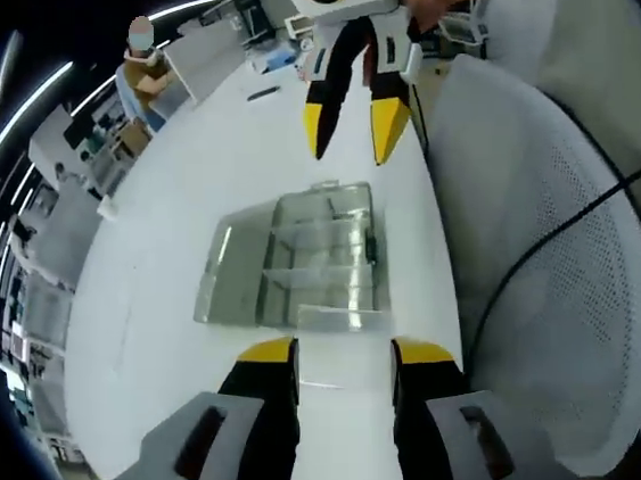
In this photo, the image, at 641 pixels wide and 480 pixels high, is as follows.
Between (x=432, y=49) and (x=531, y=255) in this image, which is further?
(x=432, y=49)

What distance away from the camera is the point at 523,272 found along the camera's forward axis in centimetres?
16.2

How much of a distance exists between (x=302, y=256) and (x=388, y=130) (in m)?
0.198

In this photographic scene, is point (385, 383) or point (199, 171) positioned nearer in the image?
point (385, 383)

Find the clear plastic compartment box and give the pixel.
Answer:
(313,262)

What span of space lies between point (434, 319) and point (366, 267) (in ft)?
0.301

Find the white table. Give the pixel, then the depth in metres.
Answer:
(159, 312), 0.339 metres

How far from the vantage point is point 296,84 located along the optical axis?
24.63 inches

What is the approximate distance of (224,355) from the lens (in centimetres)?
26.6

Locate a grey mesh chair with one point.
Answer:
(547, 279)

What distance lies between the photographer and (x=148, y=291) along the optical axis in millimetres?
374

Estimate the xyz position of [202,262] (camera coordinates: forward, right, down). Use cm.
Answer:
(35.8, -19.3, 3.6)

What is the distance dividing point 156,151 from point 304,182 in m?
0.847

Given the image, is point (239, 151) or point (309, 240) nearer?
point (309, 240)

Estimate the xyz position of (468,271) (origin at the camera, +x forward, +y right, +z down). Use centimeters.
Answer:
(23.9, 16.9, 3.7)

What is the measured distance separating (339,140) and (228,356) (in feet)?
1.252

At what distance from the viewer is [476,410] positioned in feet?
0.151

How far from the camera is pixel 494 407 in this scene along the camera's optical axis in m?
0.043

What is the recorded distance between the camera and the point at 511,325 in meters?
0.160

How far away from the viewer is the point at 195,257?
14.56 inches
